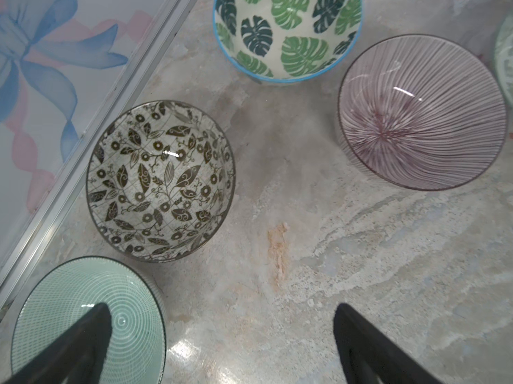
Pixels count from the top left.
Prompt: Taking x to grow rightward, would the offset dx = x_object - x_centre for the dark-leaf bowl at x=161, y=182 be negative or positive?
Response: negative

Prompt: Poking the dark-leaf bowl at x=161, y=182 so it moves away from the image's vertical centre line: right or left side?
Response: right

